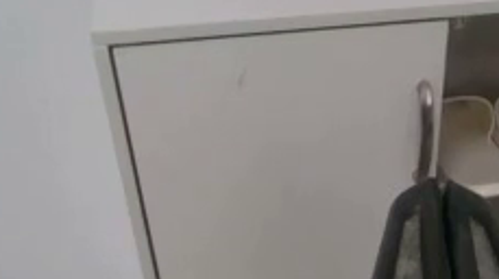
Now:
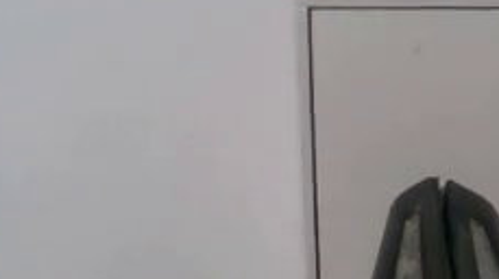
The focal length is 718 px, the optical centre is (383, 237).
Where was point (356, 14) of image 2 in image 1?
[162, 47]
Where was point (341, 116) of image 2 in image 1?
[163, 160]
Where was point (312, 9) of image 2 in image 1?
[114, 47]
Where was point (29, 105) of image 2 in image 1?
out of view
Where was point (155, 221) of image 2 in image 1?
out of view
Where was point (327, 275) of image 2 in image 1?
out of view
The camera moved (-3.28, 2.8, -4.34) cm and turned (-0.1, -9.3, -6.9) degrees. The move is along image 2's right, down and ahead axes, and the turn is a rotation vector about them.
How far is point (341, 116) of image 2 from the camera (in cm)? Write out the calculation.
In image 1: (163, 160)
Lens distortion: small
Without the rotation = (163, 160) rotated by (0.1, 9.3, 6.9) degrees = (296, 143)
Parallax in x = 296 − 341 = -45 px
Pixels from centre = 296 − 383 = -87 px
Depth = (focal length × move right − pixels from centre × move ahead) ÷ parallax = (718 × (-3.28) − (-87) × (-4.34)) ÷ (-45) = (-2355.04 − 377.58) ÷ (-45) = -2732.62 ÷ (-45) = 60.7 cm
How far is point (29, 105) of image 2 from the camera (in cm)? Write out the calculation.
In image 1: out of view, so can't triangulate
Depth by eye ≈ 88.7 cm
